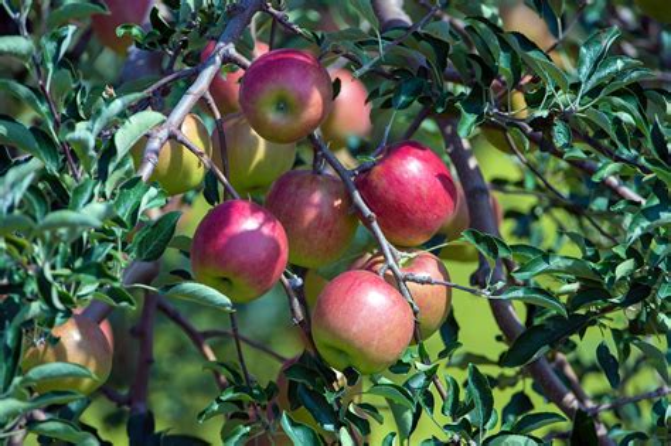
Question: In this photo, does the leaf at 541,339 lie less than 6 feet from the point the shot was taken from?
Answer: yep

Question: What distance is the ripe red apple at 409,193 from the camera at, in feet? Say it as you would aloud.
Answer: four feet

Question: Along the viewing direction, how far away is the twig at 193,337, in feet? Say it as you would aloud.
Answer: five feet

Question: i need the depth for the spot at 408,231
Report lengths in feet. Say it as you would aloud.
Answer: four feet

